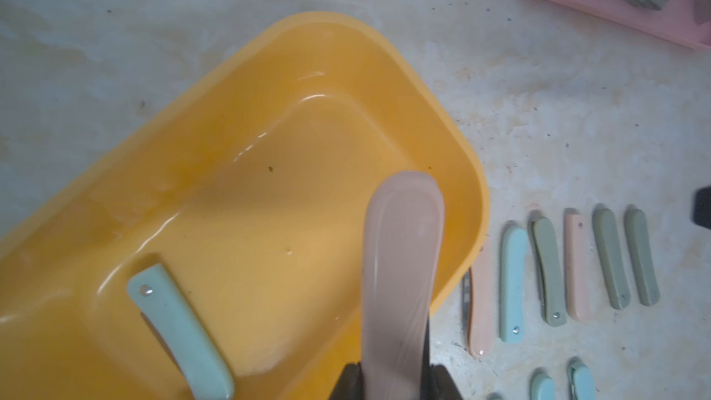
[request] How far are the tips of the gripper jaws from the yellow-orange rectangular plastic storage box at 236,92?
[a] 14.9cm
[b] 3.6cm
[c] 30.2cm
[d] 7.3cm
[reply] [a]
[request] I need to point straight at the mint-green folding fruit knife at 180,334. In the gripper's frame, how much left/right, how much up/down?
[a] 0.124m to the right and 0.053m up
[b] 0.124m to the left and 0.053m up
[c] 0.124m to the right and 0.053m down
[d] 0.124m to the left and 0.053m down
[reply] [d]
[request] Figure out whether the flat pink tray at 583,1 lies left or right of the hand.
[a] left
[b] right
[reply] [b]
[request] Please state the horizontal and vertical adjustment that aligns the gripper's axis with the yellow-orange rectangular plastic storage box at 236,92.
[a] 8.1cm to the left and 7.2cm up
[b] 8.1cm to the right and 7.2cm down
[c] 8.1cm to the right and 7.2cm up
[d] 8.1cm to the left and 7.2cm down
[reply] [a]
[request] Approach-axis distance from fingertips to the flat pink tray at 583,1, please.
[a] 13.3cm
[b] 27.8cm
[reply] [b]
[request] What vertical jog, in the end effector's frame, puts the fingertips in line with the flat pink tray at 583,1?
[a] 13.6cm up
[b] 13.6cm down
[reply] [a]
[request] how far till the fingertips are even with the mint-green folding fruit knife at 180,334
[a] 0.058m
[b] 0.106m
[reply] [a]
